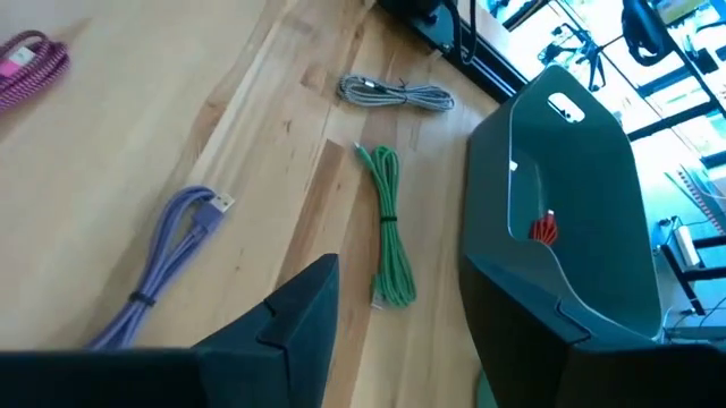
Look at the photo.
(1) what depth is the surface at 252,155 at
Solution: Around 29.6cm.
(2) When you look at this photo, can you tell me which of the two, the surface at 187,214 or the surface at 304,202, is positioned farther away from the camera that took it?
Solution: The surface at 304,202.
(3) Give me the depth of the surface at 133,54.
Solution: Around 26.6cm.
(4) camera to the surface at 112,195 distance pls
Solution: Around 23.3cm.
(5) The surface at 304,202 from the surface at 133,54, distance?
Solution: Around 16.6cm.
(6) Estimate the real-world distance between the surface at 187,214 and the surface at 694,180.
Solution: Around 456.7cm.
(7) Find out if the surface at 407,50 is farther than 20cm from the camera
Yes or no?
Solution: Yes.
